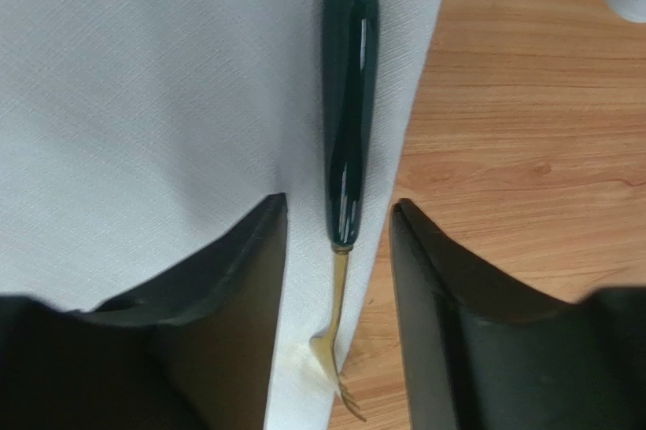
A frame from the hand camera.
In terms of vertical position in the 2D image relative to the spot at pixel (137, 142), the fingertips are further down.
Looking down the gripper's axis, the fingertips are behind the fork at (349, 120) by 0.4 in.
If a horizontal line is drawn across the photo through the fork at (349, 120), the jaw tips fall below it.
